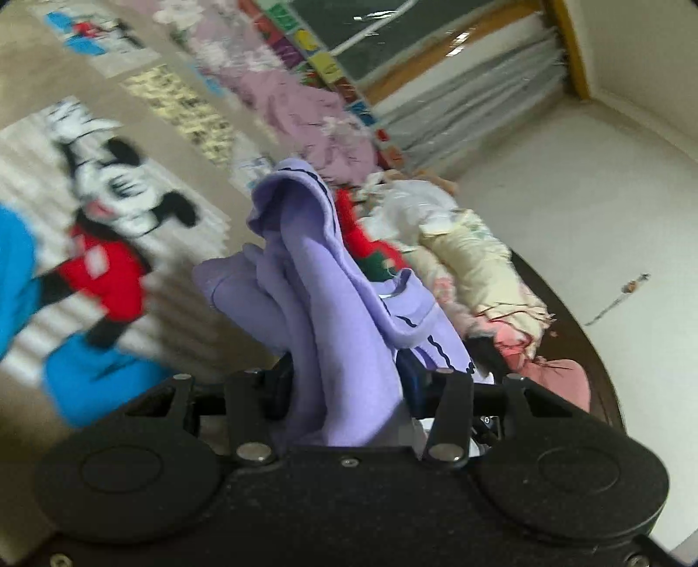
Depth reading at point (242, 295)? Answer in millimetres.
153
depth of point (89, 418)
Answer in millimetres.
131
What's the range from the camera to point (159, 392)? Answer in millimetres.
79
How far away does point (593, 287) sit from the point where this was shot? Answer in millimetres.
1226
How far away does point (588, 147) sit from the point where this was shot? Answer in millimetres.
1527
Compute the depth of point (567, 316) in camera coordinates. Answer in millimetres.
1216
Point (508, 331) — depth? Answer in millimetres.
872
